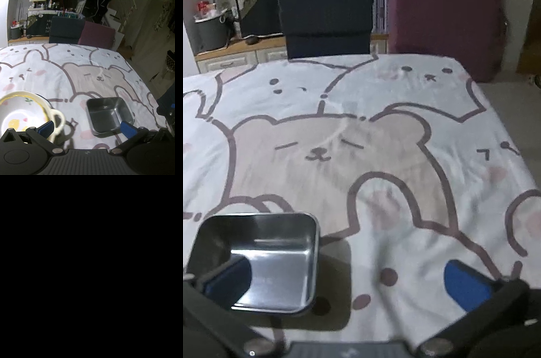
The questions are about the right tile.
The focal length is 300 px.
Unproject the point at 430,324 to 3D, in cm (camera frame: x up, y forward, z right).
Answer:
(-14.2, 26.5, 6.9)

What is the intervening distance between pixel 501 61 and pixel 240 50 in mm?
2070

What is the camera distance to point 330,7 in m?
1.062

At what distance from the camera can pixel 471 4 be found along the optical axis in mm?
1639

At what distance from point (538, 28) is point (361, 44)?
7.225ft

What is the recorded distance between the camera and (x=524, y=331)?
55 mm

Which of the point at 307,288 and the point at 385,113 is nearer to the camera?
the point at 307,288

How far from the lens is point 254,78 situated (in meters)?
0.595

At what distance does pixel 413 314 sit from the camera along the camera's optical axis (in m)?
0.273

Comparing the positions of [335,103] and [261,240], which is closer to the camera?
[261,240]

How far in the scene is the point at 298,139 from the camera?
0.454 metres

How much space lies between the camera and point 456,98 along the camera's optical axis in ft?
1.732

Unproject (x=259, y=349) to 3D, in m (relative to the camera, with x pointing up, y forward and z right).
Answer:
(-0.035, 0.053, -0.021)

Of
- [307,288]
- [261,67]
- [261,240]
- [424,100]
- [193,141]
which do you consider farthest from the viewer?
[261,67]

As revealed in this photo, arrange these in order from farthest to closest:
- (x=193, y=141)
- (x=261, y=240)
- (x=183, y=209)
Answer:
1. (x=193, y=141)
2. (x=183, y=209)
3. (x=261, y=240)

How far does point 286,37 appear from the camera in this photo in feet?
3.851

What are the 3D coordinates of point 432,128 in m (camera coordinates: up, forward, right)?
(0.080, 0.465, 0.112)

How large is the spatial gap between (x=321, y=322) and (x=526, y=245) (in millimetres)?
253

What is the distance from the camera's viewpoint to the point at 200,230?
11.13 inches

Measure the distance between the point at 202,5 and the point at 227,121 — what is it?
6.689 feet

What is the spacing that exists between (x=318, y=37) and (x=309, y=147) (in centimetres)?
93.3

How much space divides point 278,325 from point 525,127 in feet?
6.343

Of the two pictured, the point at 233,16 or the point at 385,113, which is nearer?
the point at 385,113
